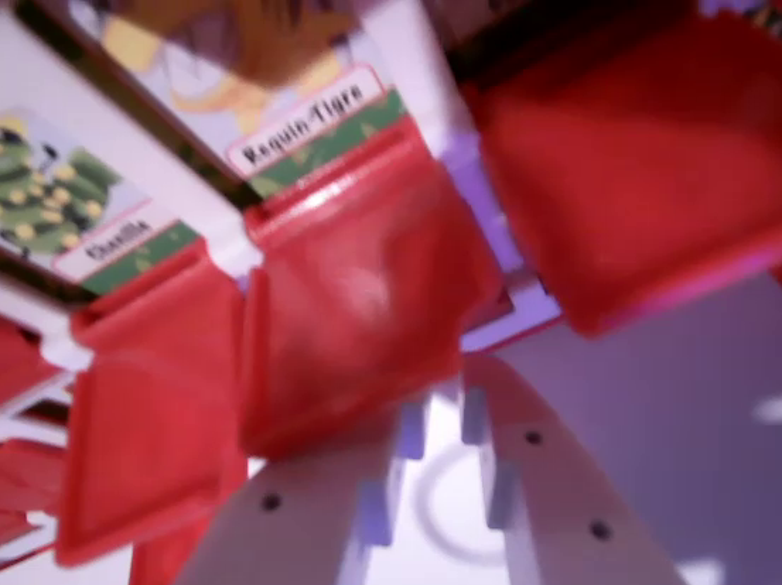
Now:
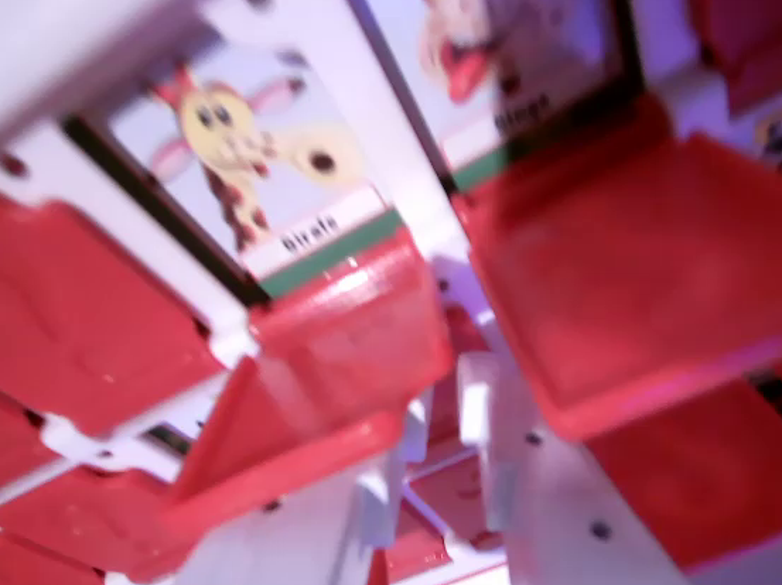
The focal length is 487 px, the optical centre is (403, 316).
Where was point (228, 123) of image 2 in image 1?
moved
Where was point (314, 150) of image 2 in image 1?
moved
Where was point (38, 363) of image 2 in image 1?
out of view
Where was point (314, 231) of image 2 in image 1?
moved
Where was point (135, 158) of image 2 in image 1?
out of view
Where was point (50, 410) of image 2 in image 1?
out of view
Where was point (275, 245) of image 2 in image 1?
moved
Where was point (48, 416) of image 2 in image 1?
out of view
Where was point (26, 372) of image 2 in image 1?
out of view
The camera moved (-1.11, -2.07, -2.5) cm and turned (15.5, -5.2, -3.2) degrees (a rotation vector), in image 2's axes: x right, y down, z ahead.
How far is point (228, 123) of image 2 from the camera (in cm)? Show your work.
In image 1: it moved, so can't triangulate
Estimated depth: about 5.7 cm
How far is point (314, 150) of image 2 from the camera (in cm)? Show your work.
In image 1: it moved, so can't triangulate
Estimated depth: about 6.0 cm
